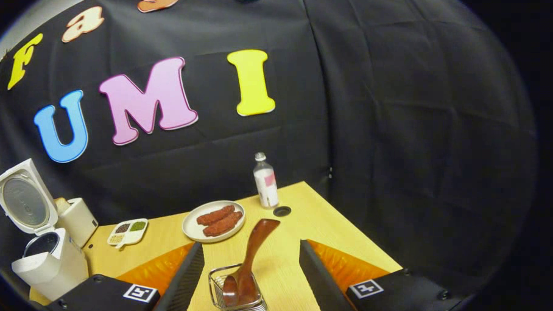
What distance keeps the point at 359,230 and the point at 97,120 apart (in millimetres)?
955

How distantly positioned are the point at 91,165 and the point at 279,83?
88.7cm

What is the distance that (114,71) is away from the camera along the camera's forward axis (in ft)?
1.569

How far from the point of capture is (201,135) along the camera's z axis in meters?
0.688

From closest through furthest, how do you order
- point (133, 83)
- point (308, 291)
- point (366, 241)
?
point (308, 291), point (366, 241), point (133, 83)

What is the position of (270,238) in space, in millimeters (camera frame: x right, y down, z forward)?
(-10, 230, 440)

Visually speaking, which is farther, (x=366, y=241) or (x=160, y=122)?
(x=160, y=122)

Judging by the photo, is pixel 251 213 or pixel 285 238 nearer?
pixel 285 238

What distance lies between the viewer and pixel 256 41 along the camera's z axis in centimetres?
68.8

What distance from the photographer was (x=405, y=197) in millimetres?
653

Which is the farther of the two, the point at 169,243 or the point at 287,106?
the point at 287,106

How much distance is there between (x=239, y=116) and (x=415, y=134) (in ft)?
2.242

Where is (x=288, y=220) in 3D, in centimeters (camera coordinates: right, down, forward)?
(3.6, 19.9, 50.1)

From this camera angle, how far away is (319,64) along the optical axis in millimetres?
823

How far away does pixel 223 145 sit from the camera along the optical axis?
2.392ft

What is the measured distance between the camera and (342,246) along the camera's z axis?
0.368 metres

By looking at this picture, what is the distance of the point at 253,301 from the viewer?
0.673 ft

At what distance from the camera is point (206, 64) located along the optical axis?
2.079ft

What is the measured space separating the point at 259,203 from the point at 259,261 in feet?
0.865

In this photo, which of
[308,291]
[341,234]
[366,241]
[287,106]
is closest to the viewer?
[308,291]

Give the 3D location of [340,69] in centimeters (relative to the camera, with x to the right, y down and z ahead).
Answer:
(29.9, -43.3, 75.7)

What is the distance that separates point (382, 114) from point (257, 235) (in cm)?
69.6

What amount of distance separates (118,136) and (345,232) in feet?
2.708
